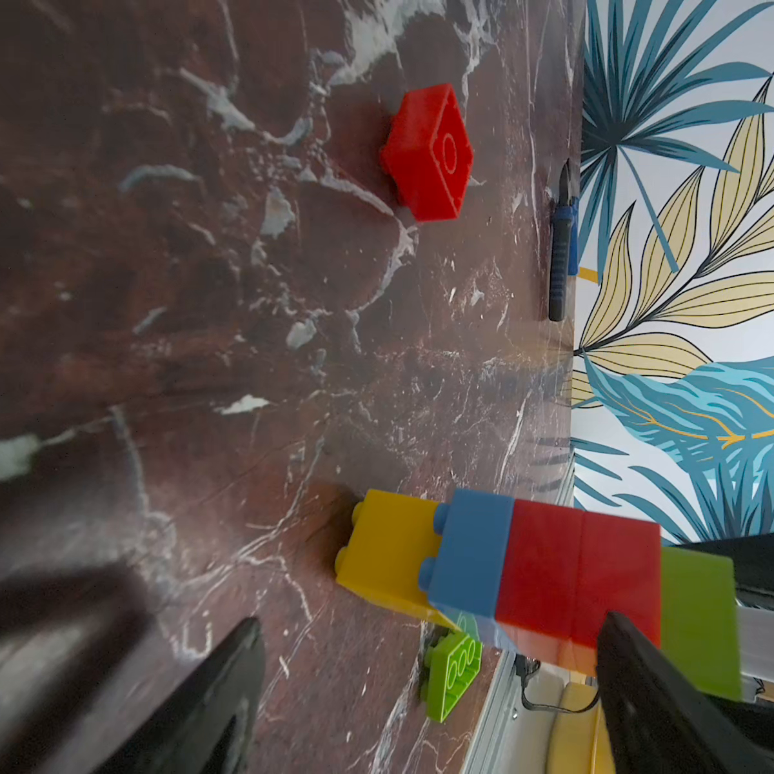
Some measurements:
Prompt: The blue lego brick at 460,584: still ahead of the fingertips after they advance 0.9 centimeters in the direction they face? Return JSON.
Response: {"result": true}

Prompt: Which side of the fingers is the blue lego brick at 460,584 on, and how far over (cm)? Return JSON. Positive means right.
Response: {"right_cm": 0.8}

